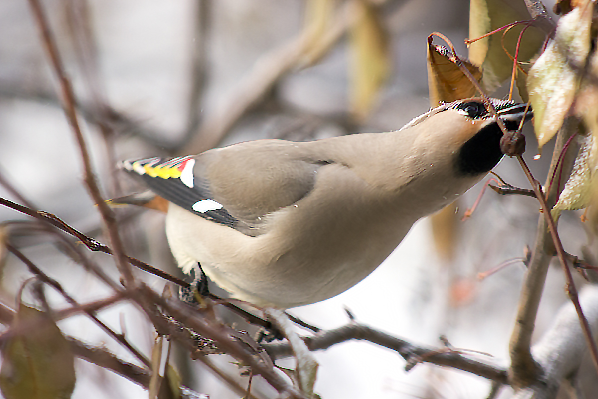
Q1. From this photo, how wide is the bird at [319, 199] (millimeters)? Number only.
A1. 64

Q2. From where this photo was taken, how far away is the bird at [319, 199] (millimeters)? Number only.
A2. 375

